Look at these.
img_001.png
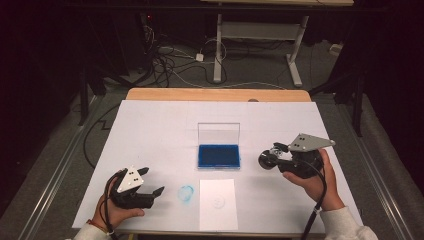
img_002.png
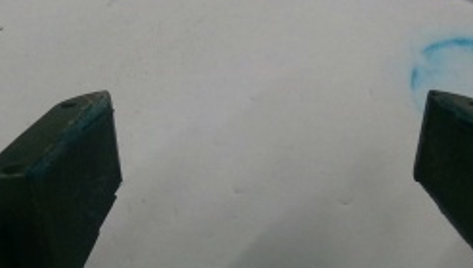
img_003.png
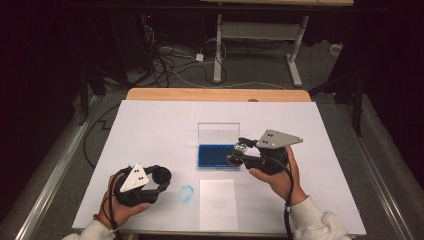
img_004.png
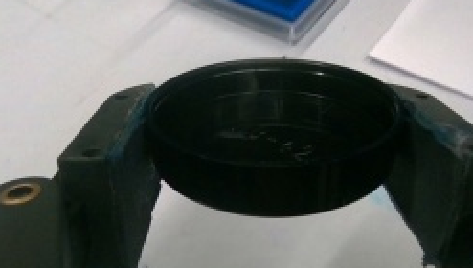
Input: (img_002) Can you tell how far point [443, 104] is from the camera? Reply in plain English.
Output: Roughly 9.5 centimetres from the viewpoint.
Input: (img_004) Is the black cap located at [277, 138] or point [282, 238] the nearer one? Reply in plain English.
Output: Closer: the black cap located at [277, 138]
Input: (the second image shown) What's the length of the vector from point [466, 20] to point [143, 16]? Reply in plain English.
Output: Estimated: 14.5 centimetres.
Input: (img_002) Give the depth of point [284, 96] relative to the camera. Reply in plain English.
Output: It's 16.4 centimetres away.
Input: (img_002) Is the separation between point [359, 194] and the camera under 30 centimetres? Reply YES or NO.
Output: YES.
